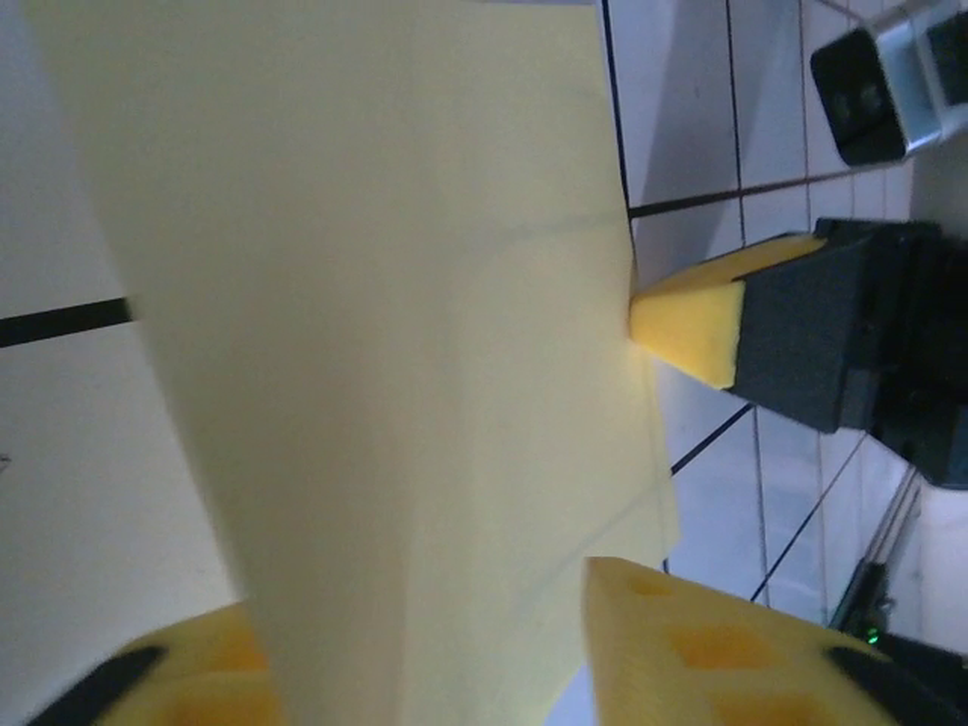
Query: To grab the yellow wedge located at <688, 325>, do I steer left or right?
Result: Right.
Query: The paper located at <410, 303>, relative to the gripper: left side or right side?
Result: Left.
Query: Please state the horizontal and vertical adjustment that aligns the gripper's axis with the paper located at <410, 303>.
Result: 1.8 cm to the left, 2.4 cm up.
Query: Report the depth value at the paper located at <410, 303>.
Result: 13.8 cm.
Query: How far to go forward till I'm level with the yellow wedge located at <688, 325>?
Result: 10.5 cm.
